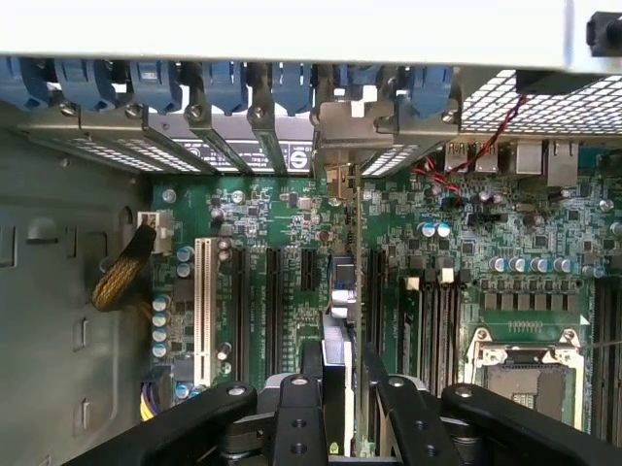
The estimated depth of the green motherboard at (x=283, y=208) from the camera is 232 mm.
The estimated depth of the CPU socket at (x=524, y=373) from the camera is 234 mm.
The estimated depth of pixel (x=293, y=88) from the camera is 110 mm.
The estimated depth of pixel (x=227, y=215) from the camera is 232 mm.
